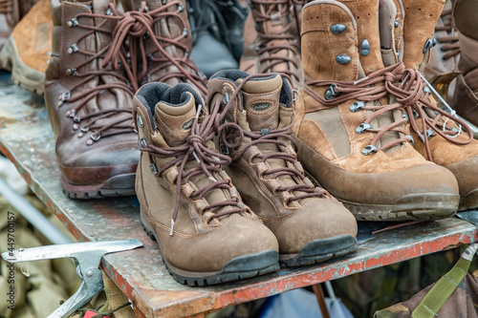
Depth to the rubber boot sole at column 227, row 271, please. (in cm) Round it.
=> 85 centimetres
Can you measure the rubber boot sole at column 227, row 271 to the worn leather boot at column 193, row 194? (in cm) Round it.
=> 10 centimetres
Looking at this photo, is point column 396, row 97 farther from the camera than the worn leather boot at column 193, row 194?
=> yes
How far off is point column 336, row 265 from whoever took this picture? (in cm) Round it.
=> 92 centimetres
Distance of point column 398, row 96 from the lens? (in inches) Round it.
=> 41 inches
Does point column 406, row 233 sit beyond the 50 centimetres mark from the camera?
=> yes
